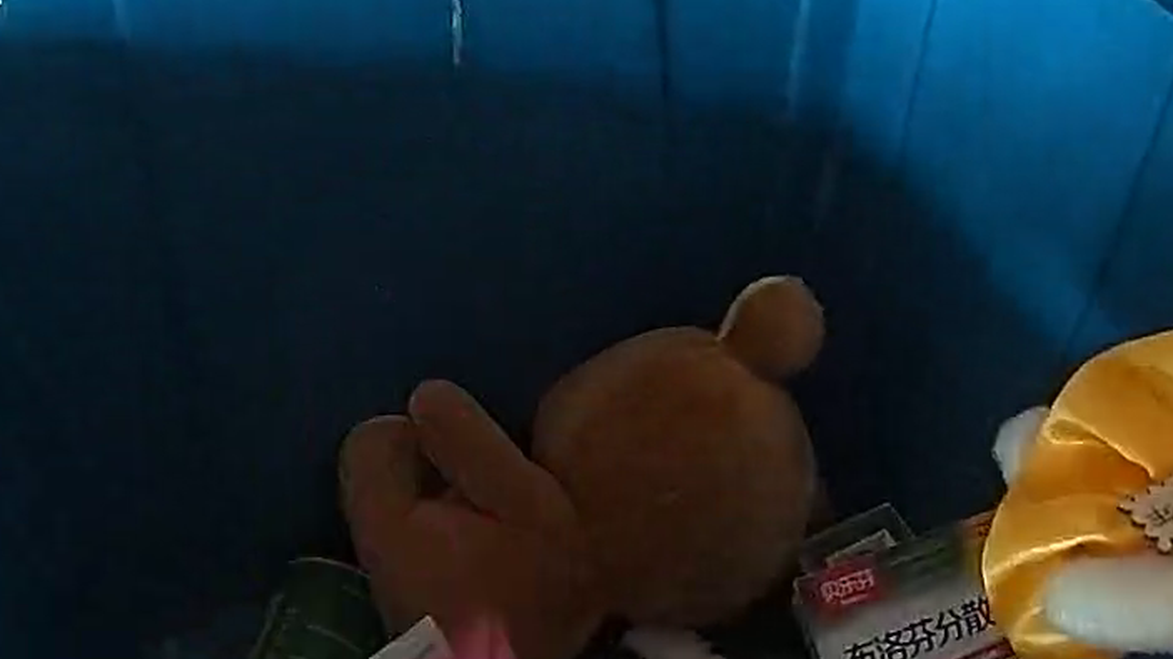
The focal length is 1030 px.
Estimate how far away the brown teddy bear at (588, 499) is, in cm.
36.3
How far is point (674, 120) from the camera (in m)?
0.339
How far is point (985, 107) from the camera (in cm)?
29.0
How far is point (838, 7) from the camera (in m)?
0.322
